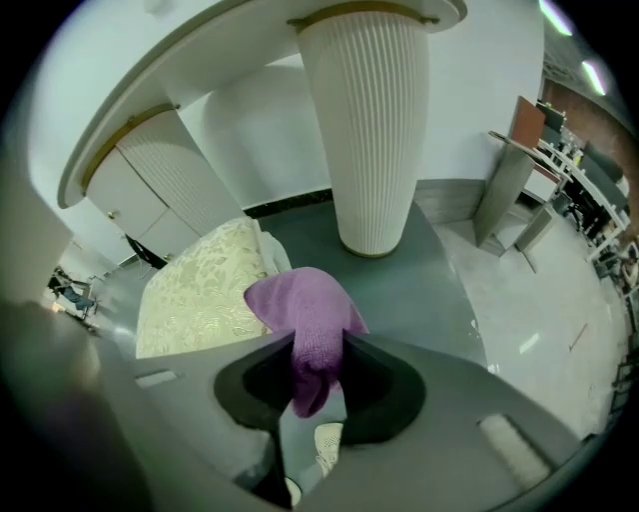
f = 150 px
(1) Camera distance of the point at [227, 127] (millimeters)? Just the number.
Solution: 491
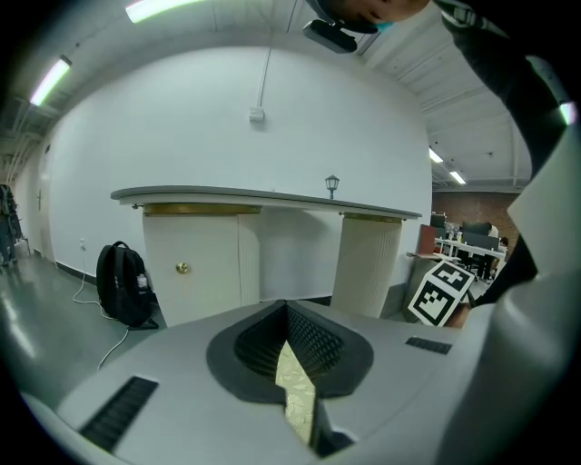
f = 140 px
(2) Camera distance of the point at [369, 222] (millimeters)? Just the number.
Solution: 490
